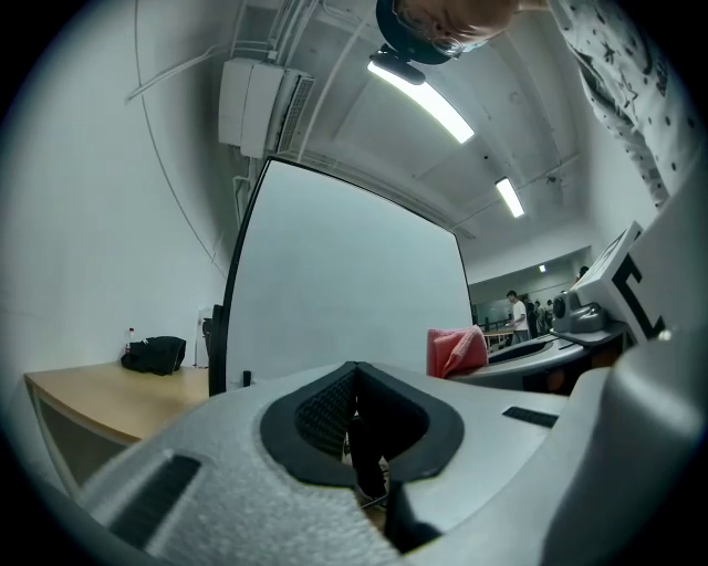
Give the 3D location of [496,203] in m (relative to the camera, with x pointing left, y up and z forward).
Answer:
(-2.869, 1.585, 2.599)

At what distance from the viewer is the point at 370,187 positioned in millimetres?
2591

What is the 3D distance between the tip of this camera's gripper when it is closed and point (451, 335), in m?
0.07

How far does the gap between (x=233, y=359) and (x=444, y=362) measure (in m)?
0.45

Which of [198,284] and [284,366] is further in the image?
[198,284]

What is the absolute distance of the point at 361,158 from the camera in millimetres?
2126

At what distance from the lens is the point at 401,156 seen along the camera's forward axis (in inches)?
81.43

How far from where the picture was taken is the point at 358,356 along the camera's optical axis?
1.668 ft

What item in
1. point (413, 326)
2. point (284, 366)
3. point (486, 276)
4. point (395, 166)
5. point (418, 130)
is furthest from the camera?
point (486, 276)

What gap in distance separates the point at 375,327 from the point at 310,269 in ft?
0.97

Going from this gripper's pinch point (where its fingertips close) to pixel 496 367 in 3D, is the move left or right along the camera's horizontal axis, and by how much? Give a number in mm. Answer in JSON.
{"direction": "right", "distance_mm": 94}

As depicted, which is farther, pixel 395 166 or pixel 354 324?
pixel 395 166

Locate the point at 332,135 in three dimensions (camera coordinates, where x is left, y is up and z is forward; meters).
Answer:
(0.283, 1.925, 1.766)

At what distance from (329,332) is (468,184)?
3457mm

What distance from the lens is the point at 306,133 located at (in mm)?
1359

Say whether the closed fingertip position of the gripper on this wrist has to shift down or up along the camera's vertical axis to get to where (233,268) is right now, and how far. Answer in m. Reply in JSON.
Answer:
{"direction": "up", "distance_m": 0.092}

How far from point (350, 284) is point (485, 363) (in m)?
0.47

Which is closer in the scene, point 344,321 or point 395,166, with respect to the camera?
point 344,321

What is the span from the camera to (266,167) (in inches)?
20.16

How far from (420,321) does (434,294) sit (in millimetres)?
178

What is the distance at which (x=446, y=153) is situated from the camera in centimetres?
191.0

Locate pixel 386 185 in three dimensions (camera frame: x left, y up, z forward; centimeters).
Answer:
(-54.8, 164.1, 256.6)

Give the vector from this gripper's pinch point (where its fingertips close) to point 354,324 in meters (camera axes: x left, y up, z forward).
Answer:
(0.007, -0.084, 0.421)

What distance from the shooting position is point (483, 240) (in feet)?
12.19

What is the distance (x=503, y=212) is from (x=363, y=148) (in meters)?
3.38

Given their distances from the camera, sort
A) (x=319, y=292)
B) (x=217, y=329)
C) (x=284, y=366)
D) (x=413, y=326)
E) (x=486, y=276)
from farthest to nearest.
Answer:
1. (x=486, y=276)
2. (x=413, y=326)
3. (x=319, y=292)
4. (x=284, y=366)
5. (x=217, y=329)

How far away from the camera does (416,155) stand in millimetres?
2020
